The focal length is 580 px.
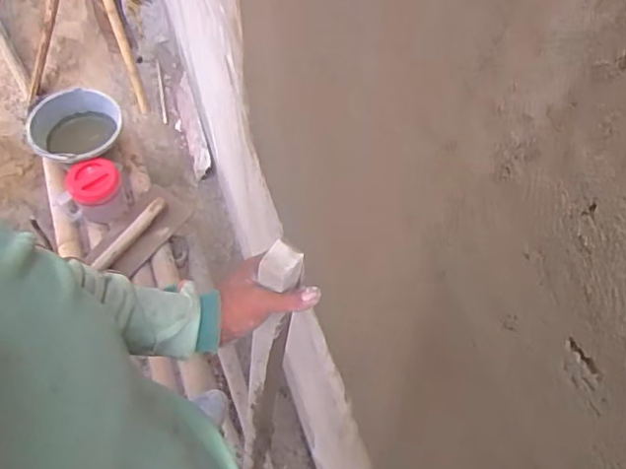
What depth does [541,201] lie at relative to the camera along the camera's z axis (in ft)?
1.38

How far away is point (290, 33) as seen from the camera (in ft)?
3.40

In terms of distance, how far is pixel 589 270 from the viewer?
386 mm

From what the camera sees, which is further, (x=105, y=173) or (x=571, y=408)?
(x=105, y=173)

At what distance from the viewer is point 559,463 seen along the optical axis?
50.5 cm

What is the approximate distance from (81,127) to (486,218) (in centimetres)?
146.8

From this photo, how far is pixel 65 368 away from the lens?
0.941 ft

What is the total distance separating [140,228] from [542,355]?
134.7 cm

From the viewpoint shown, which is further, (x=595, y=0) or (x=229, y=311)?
(x=229, y=311)

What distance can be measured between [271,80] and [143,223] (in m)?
0.61

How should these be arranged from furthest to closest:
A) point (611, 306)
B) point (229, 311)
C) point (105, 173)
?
point (105, 173) → point (229, 311) → point (611, 306)

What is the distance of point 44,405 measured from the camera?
26.8cm

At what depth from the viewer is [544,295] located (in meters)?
0.45

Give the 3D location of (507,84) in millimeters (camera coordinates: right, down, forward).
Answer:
(140, -109, 423)

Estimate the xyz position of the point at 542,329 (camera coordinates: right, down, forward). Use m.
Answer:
(0.183, 0.076, 0.467)

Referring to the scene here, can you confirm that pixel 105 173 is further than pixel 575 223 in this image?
Yes

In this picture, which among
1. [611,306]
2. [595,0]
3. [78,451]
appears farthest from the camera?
[611,306]

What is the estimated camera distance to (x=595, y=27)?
0.33m

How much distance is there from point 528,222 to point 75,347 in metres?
0.33

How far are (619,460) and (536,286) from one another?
136 millimetres

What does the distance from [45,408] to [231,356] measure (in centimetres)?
162.6

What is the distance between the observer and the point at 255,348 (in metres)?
0.77

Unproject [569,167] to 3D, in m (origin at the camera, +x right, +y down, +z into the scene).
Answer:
(0.166, -0.044, 0.378)
